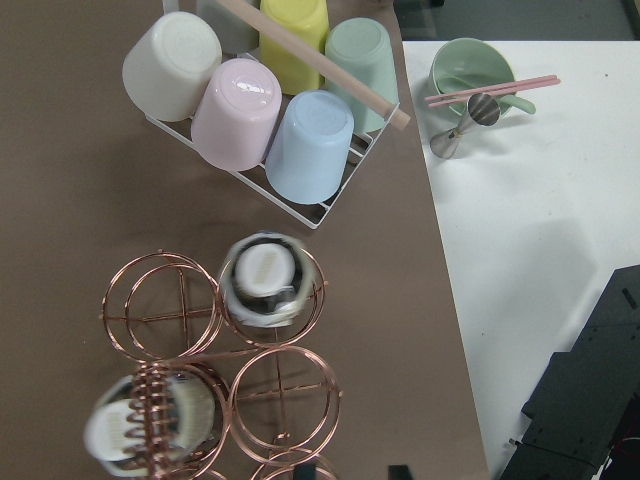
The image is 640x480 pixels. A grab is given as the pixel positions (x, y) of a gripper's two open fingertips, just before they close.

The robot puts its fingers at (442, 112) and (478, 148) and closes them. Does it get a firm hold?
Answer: No

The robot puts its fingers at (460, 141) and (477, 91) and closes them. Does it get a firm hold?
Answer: Yes

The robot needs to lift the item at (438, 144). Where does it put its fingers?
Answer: [[456, 99], [491, 136]]

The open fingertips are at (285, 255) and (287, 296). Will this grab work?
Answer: No

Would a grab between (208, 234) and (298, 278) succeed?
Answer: No

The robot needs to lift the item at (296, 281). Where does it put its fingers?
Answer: [[225, 252], [308, 308]]

